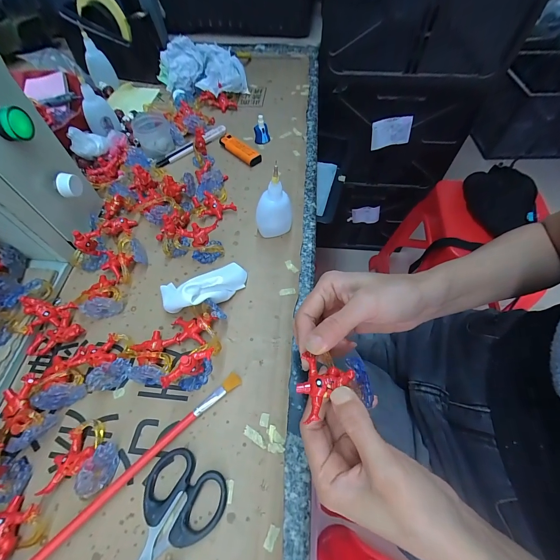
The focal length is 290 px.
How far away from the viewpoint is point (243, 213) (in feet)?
1.288

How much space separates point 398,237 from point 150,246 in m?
0.956

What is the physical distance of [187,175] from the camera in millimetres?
398

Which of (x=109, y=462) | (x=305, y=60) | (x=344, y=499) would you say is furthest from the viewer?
(x=305, y=60)

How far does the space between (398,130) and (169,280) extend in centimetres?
76.8

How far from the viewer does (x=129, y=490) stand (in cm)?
23.7

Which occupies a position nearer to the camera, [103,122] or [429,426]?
[429,426]

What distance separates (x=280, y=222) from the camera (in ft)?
1.141

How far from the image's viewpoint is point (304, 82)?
1.910 feet

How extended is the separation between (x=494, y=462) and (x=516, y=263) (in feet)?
0.646

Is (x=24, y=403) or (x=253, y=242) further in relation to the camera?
(x=253, y=242)

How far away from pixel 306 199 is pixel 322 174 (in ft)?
1.461

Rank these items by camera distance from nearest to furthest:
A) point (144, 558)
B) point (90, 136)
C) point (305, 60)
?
1. point (144, 558)
2. point (90, 136)
3. point (305, 60)

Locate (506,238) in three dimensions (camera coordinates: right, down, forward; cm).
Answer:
(24.8, -4.5, 31.2)

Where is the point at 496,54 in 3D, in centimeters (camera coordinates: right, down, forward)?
(48.9, -51.0, 64.5)

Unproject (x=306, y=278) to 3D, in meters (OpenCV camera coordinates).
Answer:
(0.033, -0.001, 0.349)

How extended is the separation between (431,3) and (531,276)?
604mm

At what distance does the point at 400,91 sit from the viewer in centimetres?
70.7

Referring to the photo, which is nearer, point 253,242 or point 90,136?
point 253,242

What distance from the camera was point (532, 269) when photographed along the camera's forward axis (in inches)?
11.85

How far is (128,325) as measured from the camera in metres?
0.314

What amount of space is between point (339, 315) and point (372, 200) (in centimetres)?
90.2

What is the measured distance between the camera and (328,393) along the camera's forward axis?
202mm
